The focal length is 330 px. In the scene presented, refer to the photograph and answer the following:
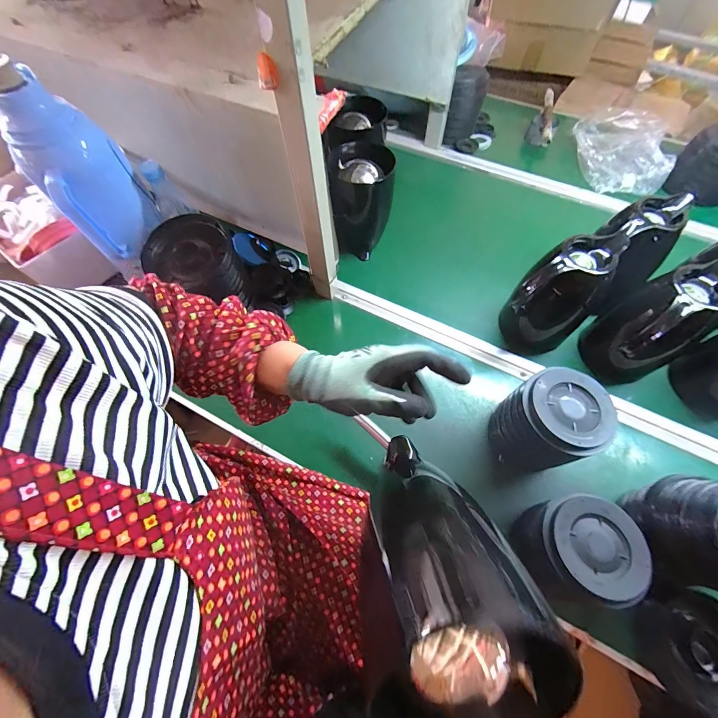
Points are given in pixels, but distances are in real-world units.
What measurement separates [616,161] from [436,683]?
1.142 m

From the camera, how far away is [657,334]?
46.8cm

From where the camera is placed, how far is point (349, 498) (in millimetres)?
461

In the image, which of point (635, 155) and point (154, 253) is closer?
point (154, 253)

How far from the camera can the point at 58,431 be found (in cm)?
18.9

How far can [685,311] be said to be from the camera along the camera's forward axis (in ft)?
1.478

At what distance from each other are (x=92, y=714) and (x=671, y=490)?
607 millimetres

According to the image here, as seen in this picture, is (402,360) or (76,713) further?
(402,360)

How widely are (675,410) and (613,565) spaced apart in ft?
1.312

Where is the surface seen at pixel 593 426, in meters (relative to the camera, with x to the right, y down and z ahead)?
(0.304, 0.088, 0.431)

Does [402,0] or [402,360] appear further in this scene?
[402,0]

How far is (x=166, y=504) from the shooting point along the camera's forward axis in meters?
0.215

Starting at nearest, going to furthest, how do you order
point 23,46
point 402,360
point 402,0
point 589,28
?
point 402,360
point 23,46
point 402,0
point 589,28

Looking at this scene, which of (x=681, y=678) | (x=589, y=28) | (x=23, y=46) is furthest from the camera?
(x=589, y=28)

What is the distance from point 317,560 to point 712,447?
66.5cm

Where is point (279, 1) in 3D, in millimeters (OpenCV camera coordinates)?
(-74, -331, 308)

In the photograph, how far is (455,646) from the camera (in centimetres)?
22.3

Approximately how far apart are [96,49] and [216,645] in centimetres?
82.0

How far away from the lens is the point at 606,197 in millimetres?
824

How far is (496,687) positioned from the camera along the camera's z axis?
0.705 ft

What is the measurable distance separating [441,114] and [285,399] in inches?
34.50

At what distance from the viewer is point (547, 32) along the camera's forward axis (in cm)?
121.0

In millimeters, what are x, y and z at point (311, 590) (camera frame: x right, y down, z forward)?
(-53, 259, 371)
